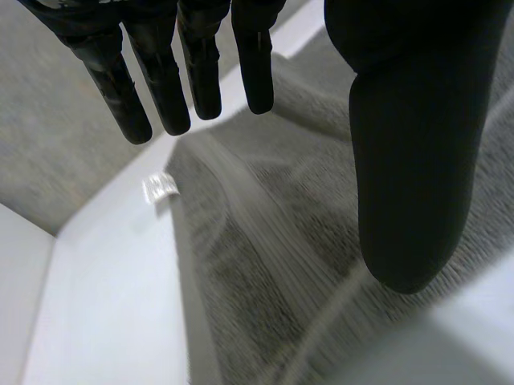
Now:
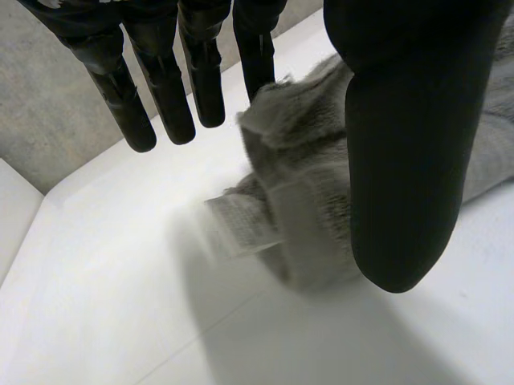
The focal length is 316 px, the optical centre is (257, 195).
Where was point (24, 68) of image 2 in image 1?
[19, 124]
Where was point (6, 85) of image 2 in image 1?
[5, 142]
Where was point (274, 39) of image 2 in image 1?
hidden
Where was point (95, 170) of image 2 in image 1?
[100, 208]
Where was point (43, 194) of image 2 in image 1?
[54, 236]
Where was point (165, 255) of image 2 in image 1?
[175, 291]
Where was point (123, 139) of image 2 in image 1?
[120, 174]
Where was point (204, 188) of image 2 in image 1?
hidden
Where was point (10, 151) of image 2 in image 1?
[17, 202]
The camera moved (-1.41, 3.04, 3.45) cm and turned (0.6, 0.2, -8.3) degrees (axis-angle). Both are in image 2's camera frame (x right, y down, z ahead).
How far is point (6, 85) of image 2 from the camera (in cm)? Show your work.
In image 1: (5, 142)
Lens distortion: small
Corrected for the turn = (5, 142) rotated by (-0.6, -0.2, 8.3) degrees = (14, 109)
Shift in y = 109 − 85 = 24 px
Pixels from centre = 109 − 195 = -86 px
Depth = (focal length × move down − pixels from centre × move ahead) / shift = (316 × 3.04 − (-86) × 3.45) / 24 = (960.64 − (-296.7)) / 24 = 1257.34 / 24 = 52.4 cm
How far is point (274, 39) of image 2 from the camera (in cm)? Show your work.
In image 1: hidden, so can't triangulate
Depth by eye ≈ 64.8 cm
